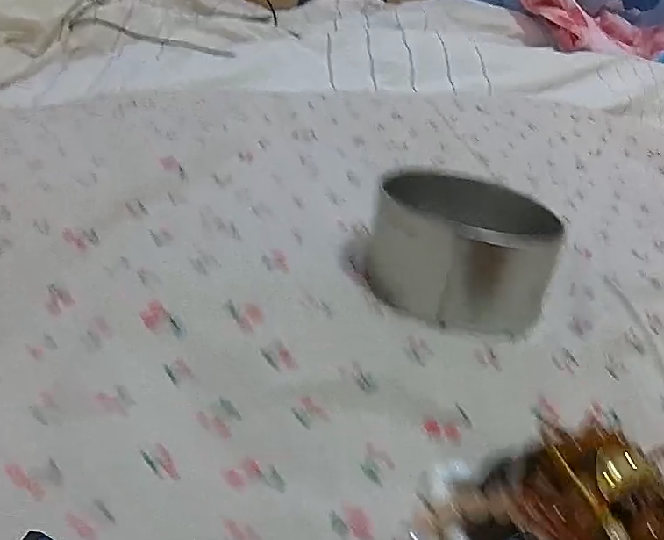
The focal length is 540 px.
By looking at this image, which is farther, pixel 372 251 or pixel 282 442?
pixel 372 251

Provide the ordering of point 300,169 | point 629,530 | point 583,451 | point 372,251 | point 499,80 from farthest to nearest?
point 499,80 > point 300,169 > point 372,251 > point 583,451 > point 629,530

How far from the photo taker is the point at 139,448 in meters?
0.153

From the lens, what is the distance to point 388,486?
0.510 ft

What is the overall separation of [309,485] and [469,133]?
392mm

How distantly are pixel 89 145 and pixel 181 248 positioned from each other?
0.464 feet

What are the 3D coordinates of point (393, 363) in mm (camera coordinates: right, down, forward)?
(24, 36, 208)

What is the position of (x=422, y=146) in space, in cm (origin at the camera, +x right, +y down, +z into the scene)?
(7.3, -10.1, 42.5)

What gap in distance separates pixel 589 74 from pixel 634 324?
2.178ft

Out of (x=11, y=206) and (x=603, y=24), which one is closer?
(x=11, y=206)

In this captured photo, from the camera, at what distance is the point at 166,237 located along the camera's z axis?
0.252 metres

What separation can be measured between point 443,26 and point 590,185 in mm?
436

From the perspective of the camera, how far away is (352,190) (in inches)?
13.12

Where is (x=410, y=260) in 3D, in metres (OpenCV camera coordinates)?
(0.034, -0.005, 0.239)

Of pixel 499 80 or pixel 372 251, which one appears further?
pixel 499 80

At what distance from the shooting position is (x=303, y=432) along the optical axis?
0.563 feet

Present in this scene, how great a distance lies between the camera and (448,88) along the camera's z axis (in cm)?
56.7

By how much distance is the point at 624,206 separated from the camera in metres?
0.391

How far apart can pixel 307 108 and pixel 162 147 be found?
0.155m

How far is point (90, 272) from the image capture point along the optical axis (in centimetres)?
22.4

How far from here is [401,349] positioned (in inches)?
8.47

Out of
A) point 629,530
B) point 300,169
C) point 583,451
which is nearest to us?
point 629,530

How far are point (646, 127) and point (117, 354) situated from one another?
2.500 ft
